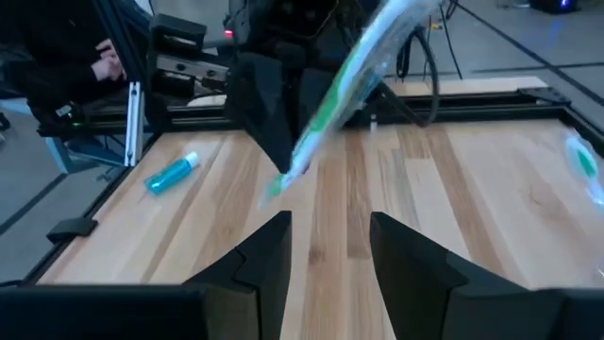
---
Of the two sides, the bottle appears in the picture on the left.
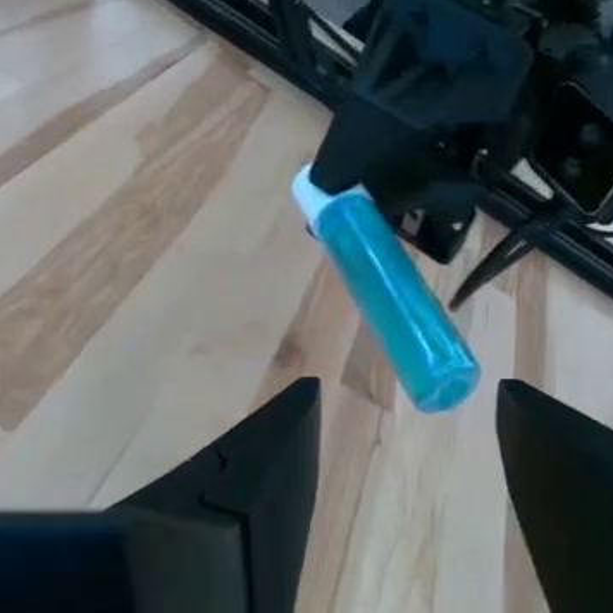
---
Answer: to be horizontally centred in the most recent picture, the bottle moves left.
